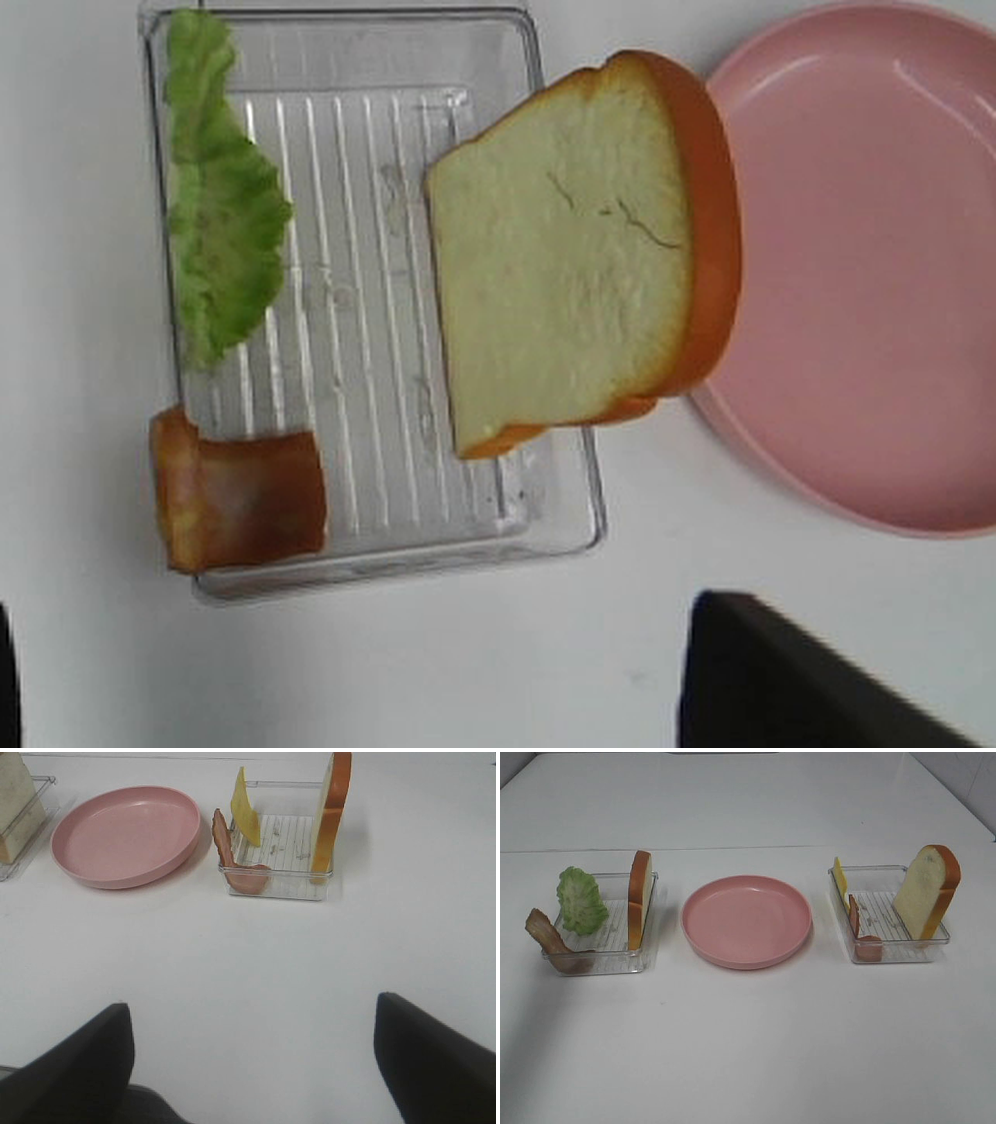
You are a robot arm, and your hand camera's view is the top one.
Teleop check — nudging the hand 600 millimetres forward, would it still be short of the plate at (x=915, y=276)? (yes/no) No
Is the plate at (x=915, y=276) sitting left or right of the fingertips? right
